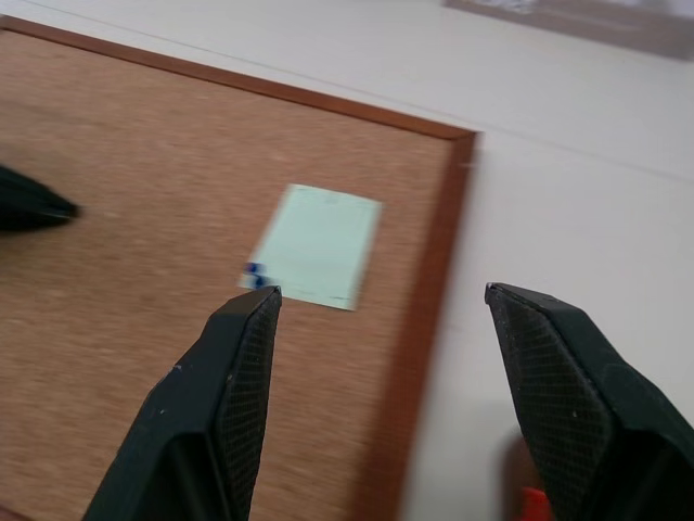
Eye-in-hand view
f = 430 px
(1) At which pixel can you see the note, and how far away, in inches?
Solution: 319,245, 8 in
